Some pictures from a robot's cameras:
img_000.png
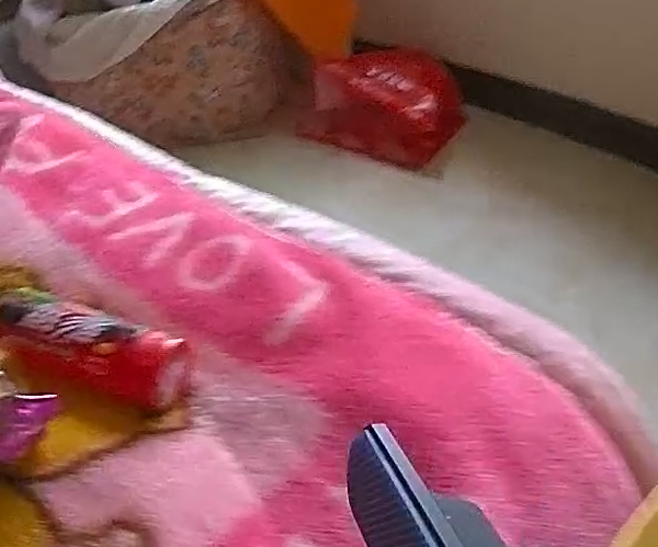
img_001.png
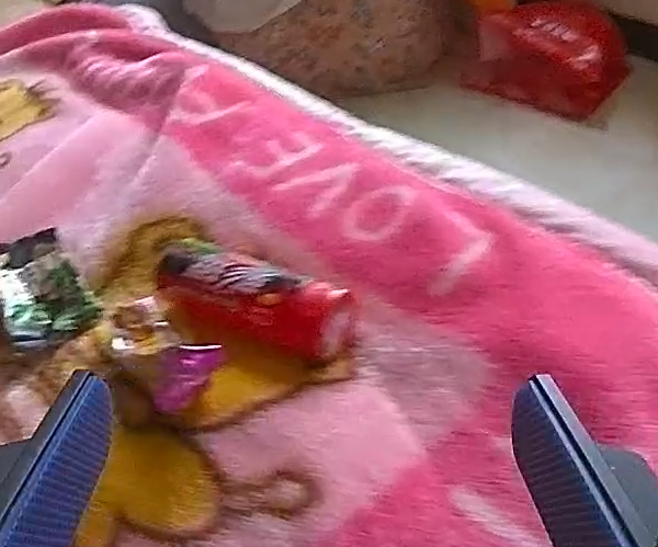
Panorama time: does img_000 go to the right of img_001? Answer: yes
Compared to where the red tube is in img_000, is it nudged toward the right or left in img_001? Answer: right
